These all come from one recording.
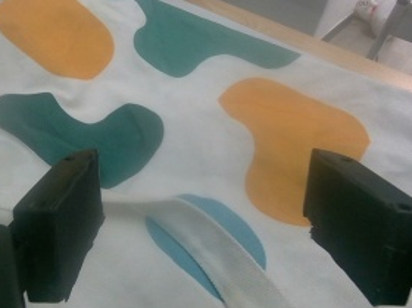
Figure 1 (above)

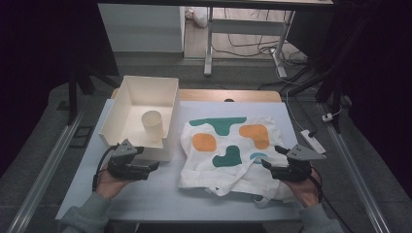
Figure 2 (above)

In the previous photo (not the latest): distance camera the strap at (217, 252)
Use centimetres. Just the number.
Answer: 16.5
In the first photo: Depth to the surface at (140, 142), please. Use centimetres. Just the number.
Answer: 22.5
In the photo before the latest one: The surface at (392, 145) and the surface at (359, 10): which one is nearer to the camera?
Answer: surface at (392, 145)
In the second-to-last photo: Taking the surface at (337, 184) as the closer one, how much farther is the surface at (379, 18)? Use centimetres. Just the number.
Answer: 199.8
